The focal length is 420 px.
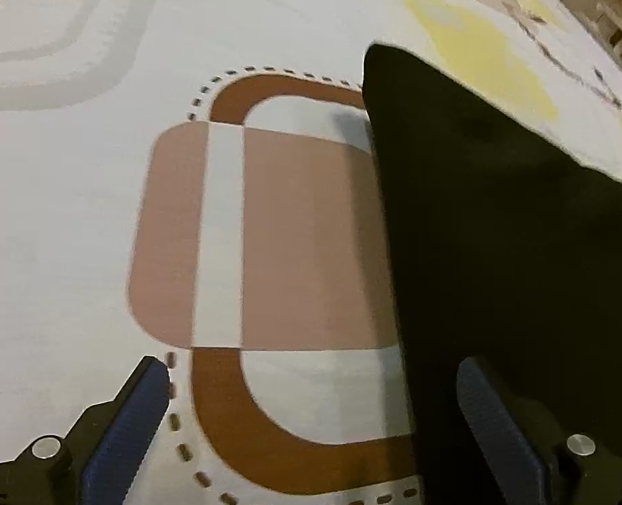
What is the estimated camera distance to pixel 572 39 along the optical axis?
69.2cm

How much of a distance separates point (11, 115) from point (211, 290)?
14.5 centimetres

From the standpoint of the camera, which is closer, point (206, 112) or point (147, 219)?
point (147, 219)

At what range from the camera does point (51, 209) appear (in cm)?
15.2

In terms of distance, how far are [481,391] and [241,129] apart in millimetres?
171

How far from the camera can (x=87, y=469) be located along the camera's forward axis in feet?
0.211

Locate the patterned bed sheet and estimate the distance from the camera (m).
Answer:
(39, 135), 0.167 m

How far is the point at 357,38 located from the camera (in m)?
0.309

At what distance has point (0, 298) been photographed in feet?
0.418

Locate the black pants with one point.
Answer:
(534,285)

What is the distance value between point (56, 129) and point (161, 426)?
0.487 feet

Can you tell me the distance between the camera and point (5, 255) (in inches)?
5.35

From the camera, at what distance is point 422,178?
0.597ft

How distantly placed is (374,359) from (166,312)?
87mm

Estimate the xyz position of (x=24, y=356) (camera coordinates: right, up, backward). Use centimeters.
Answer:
(-10.4, -3.8, -12.2)

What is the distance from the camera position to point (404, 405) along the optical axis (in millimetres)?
165

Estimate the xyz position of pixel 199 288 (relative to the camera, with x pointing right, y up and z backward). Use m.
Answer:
(-0.044, -0.014, -0.159)

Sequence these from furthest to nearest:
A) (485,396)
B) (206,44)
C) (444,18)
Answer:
1. (444,18)
2. (206,44)
3. (485,396)

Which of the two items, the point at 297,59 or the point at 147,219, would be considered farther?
the point at 297,59
